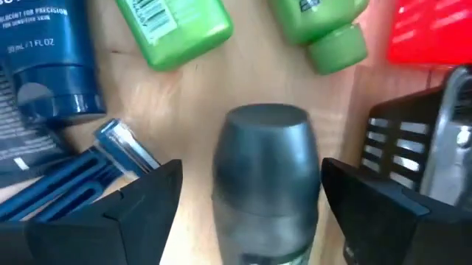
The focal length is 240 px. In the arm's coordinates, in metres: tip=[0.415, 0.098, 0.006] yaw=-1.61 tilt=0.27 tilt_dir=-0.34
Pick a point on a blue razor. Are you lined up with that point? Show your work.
Blue razor: at (66, 183)
Where the gripper would land: (258, 173)
Error right in the image ≈ -0.085 m
Error up in the image ≈ -0.003 m
Image right, in the arm's axes = (cos(yaw), sin(yaw)) = (cos(-1.61), sin(-1.61)) = (-0.039, -0.999)
Image up, in the arm's axes = (-sin(yaw), cos(yaw)) = (0.999, -0.039)
Move = error right · image right + error up · image up = -0.085 · (-0.039, -0.999) + (-0.003) · (0.999, -0.039) = (0.000, 0.085) m
Goal = tip + move = (0.415, 0.098) + (0.000, 0.085) = (0.415, 0.183) m
Length of the move = √(0.000² + 0.085²) = 0.085 m
Lined up (within 0.02 m)? 0.085 ≥ 0.02, so no
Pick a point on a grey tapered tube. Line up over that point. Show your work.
Grey tapered tube: at (266, 169)
Where the gripper would land: (258, 173)
Error right in the image ≈ -0.002 m
Error up in the image ≈ 0.010 m
Image right, in the arm's axes = (cos(yaw), sin(yaw)) = (cos(-1.61), sin(-1.61)) = (-0.039, -0.999)
Image up, in the arm's axes = (-sin(yaw), cos(yaw)) = (0.999, -0.039)
Move = error right · image right + error up · image up = -0.002 · (-0.039, -0.999) + 0.010 · (0.999, -0.039) = (0.010, 0.002) m
Goal = tip + move = (0.415, 0.098) + (0.010, 0.002) = (0.425, 0.100) m
Length of the move = √(0.010² + 0.002²) = 0.010 m
Lined up to begin with (within 0.02 m)? 0.010 < 0.02, so yes
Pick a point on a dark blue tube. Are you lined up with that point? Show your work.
Dark blue tube: at (44, 66)
Where the gripper would land: (258, 173)
Error right in the image ≈ -0.083 m
Error up in the image ≈ 0.045 m
Image right, in the arm's axes = (cos(yaw), sin(yaw)) = (cos(-1.61), sin(-1.61)) = (-0.039, -0.999)
Image up, in the arm's axes = (-sin(yaw), cos(yaw)) = (0.999, -0.039)
Move = error right · image right + error up · image up = -0.083 · (-0.039, -0.999) + 0.045 · (0.999, -0.039) = (0.048, 0.081) m
Goal = tip + move = (0.415, 0.098) + (0.048, 0.081) = (0.463, 0.179) m
Length of the move = √(0.048² + 0.081²) = 0.094 m
Lined up (within 0.02 m)? 0.094 ≥ 0.02, so no
